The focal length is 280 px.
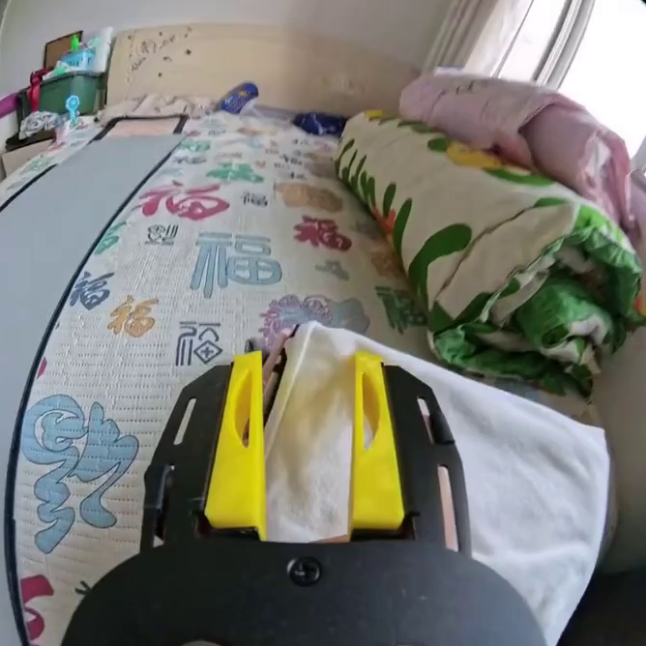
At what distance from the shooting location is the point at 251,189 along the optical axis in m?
0.836

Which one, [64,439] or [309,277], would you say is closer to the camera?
[64,439]

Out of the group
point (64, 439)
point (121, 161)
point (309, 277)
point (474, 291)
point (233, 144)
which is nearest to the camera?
point (64, 439)

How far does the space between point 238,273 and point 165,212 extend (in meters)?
0.316

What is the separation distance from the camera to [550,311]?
0.458 metres

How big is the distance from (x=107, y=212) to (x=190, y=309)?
463 mm

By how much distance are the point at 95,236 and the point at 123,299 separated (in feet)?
0.830

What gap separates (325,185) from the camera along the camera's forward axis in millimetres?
1029

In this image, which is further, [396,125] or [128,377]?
[396,125]

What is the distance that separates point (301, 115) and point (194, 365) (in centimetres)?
212.6

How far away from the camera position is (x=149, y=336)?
39.7 cm

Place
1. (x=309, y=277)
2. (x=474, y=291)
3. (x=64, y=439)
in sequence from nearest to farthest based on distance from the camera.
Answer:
(x=64, y=439), (x=474, y=291), (x=309, y=277)

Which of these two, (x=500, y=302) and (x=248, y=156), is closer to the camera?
(x=500, y=302)

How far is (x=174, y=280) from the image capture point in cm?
48.8

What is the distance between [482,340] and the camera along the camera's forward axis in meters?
0.550

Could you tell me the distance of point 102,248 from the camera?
1.625 ft

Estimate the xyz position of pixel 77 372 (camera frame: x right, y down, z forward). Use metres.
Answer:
(-0.380, 0.063, 0.318)

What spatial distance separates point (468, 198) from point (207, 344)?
541mm

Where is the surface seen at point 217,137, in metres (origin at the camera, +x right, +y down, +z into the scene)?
(-0.521, -0.978, 1.208)

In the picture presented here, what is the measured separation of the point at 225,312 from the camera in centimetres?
47.1

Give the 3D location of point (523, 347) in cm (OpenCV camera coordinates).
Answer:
(46.4, 4.1, 54.4)

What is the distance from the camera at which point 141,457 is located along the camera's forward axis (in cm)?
28.1

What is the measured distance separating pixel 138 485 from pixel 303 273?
502mm
